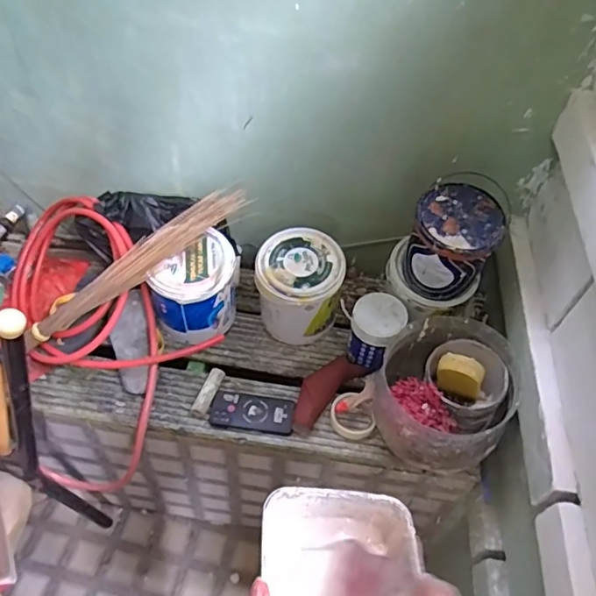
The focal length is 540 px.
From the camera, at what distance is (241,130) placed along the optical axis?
3.546ft

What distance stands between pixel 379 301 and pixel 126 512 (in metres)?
0.98

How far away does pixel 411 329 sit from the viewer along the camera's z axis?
3.381 feet

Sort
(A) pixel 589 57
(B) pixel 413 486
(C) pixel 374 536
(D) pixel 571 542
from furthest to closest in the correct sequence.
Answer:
(B) pixel 413 486
(A) pixel 589 57
(D) pixel 571 542
(C) pixel 374 536

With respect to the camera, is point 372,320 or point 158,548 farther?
point 158,548

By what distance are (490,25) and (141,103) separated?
657 millimetres

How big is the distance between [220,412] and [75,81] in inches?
27.92

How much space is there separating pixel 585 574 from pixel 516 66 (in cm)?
77.1

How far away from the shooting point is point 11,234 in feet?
4.55

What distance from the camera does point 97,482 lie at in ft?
4.23

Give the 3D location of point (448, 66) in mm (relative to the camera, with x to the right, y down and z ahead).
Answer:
(256, -395, 921)

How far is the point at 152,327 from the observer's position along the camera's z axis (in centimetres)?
117.6

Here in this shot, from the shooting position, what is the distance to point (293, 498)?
0.41 meters

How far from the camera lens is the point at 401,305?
1.10 metres

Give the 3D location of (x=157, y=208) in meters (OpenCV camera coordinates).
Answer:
(-0.315, -0.201, 1.210)

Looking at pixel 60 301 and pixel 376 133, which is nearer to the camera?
pixel 376 133

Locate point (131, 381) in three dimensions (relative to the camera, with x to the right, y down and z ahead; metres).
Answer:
(-0.345, 0.174, 1.126)

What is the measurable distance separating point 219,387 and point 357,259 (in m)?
0.47

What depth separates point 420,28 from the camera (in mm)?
866

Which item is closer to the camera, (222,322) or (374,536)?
(374,536)

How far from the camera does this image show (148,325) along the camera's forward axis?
1176 millimetres

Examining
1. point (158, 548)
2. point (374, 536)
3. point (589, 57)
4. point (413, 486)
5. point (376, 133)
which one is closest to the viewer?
point (374, 536)

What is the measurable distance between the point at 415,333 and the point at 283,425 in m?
0.33
